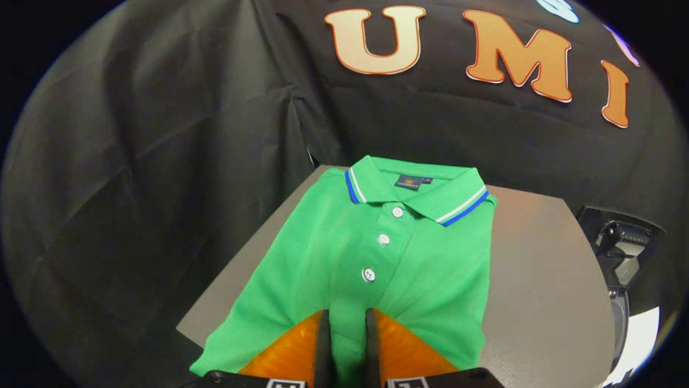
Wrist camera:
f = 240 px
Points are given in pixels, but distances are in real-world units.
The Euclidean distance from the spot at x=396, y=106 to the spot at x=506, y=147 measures 427 mm.
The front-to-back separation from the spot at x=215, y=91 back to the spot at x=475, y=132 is 117 mm.
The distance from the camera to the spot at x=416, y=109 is 783 mm.
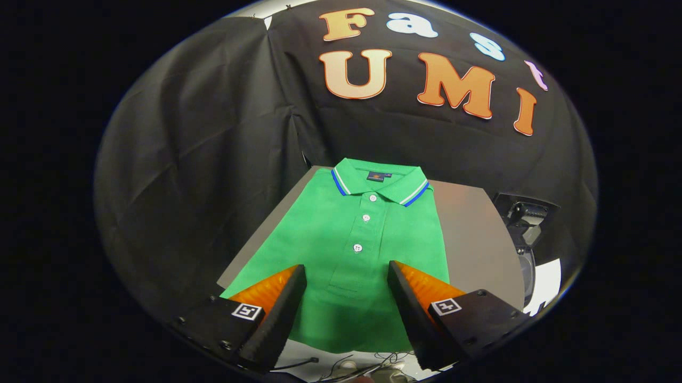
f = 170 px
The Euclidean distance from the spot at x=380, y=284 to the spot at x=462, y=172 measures 912 mm.
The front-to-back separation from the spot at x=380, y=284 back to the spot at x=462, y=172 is 637 mm.
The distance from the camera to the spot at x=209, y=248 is 535 mm.
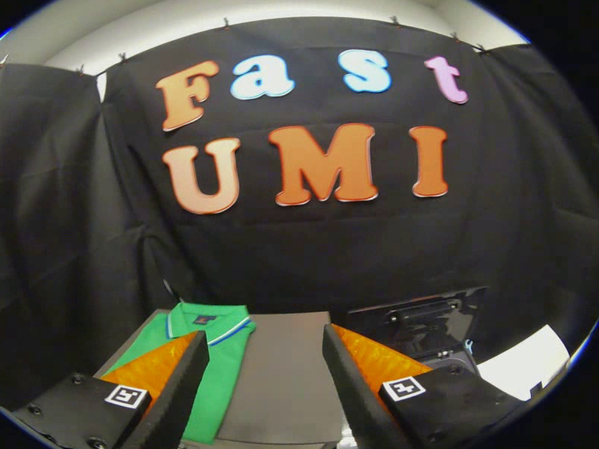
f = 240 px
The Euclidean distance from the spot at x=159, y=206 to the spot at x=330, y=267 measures 820 mm.
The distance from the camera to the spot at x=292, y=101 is 832 mm.
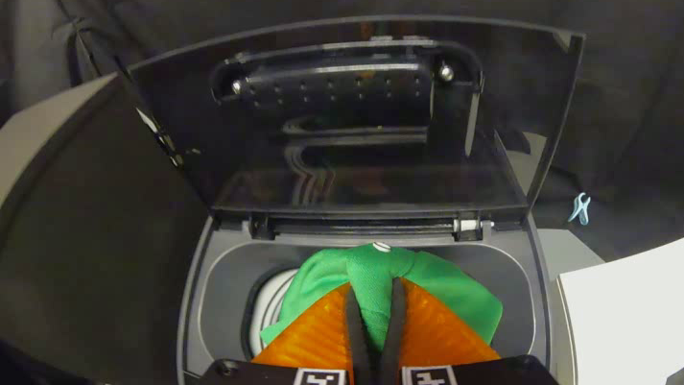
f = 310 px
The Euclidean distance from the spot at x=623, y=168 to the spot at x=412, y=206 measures 928 mm.
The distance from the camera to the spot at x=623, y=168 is 713 mm.
